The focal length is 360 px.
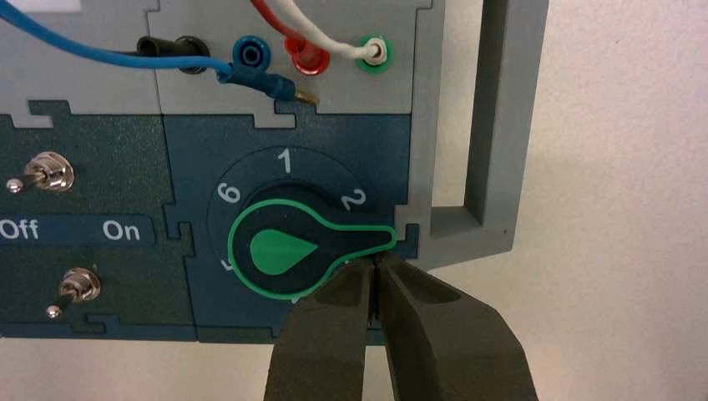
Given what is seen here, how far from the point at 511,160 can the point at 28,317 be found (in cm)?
23.4

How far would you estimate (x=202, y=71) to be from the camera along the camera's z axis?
13.4 centimetres

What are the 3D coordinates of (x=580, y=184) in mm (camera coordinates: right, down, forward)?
(152, -12, 233)

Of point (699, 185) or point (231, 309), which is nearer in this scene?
point (231, 309)

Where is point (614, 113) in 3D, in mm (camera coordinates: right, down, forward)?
(163, -55, 219)

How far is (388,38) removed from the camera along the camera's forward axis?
0.13 meters

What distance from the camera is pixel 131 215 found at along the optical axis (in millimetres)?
153

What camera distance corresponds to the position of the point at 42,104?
0.14 metres

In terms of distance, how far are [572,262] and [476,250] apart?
0.468 ft

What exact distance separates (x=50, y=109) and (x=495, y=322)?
17.5 cm

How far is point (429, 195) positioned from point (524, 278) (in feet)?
0.51

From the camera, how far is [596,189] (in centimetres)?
23.4

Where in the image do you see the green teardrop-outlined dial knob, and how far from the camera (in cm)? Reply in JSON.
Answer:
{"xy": [283, 251], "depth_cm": 13.1}

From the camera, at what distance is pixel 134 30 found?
0.13m

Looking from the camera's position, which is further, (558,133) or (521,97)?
(558,133)

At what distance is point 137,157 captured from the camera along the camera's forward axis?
0.476ft

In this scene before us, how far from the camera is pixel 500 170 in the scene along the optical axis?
14.3cm

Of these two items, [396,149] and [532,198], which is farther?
[532,198]
